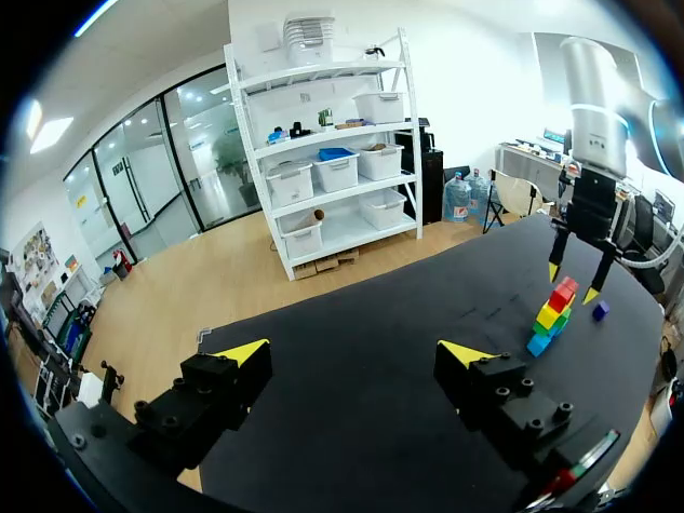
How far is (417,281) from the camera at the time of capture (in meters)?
0.465

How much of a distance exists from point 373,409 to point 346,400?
1.68 inches

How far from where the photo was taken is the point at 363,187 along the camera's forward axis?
4.860ft

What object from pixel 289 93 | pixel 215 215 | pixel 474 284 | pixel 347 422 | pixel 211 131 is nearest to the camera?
pixel 347 422

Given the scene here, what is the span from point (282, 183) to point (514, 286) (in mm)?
1315

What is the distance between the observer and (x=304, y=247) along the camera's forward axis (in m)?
1.627

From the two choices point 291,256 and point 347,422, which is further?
point 291,256

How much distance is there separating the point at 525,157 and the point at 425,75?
144.6 cm

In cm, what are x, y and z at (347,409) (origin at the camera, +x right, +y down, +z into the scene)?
(0.5, 21.9, 27.2)

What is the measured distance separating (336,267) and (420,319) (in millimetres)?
1366

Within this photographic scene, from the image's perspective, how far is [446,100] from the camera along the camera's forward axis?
1.731 meters

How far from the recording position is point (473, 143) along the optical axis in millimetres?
2027

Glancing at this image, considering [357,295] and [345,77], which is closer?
[357,295]

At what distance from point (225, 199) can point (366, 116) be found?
2.244 m

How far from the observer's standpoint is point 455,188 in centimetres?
183.4

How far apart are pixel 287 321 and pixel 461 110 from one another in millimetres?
2567

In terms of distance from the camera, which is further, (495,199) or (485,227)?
(485,227)

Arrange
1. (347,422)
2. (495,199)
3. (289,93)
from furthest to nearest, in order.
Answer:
(495,199), (289,93), (347,422)

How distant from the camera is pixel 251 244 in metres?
2.260

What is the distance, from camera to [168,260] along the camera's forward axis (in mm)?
2341

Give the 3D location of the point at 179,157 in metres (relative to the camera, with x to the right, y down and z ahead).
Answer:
(-2.120, -1.296, 2.196)

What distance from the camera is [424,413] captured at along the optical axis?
245 millimetres

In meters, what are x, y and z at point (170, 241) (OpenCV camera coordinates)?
(-2.599, -0.241, 2.715)
